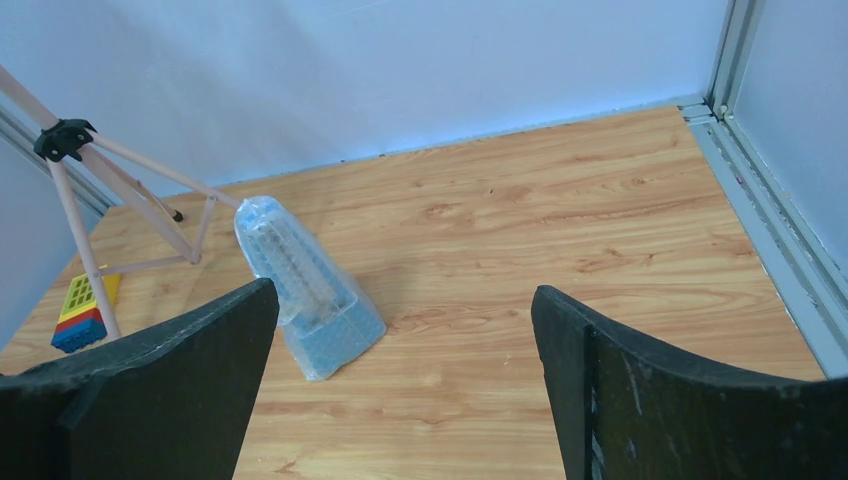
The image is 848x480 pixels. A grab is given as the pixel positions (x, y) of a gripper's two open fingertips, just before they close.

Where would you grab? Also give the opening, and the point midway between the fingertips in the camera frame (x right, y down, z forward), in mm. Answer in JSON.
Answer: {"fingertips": [[232, 259], [308, 216]], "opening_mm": 83, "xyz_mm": [-144, 0, 415]}

